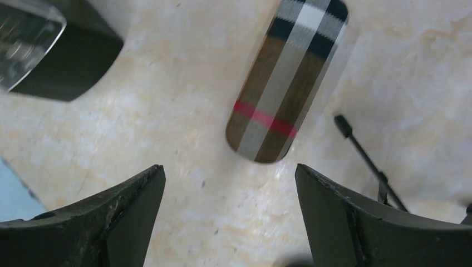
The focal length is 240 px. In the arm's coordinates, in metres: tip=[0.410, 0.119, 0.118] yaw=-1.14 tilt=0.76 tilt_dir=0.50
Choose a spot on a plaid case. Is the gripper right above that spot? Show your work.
Plaid case: at (307, 27)
Spot straight below the gripper: (236, 149)
Error right in the image ≈ 0.058 m
Error up in the image ≈ 0.102 m
Image right, in the arm's axes = (cos(yaw), sin(yaw)) = (cos(-1.14), sin(-1.14)) = (0.418, -0.909)
Image up, in the arm's axes = (-sin(yaw), cos(yaw)) = (0.909, 0.418)
Move = error right × image right + error up × image up = 0.058 × (0.418, -0.909) + 0.102 × (0.909, 0.418) = (0.117, -0.010) m
Target = tip + move = (0.410, 0.119) + (0.117, -0.010) = (0.527, 0.109) m
Length of the move = √(0.117² + (-0.010)²) = 0.117 m
Lined up (within 0.02 m)? 0.117 ≥ 0.02, so no
